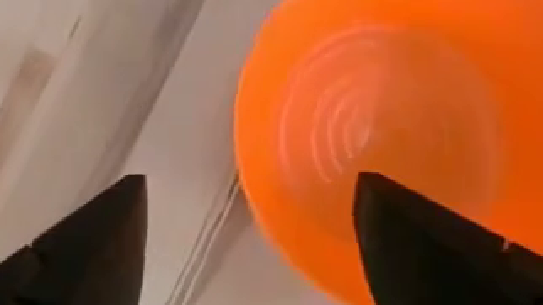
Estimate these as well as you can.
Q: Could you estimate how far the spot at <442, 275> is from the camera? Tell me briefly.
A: Estimated at 79 mm.
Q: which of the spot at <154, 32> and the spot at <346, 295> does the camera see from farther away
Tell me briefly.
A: The farther one is the spot at <154, 32>.
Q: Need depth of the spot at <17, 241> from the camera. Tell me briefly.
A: Depth: 210 mm.
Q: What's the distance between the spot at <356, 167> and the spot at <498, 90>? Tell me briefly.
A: Somewhere around 60 mm.
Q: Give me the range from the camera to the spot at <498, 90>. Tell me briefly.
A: About 217 mm from the camera.
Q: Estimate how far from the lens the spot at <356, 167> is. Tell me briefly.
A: About 220 mm from the camera.
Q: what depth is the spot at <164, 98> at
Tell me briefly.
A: The depth is 219 mm.
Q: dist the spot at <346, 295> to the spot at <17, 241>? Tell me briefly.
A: It's about 128 mm.
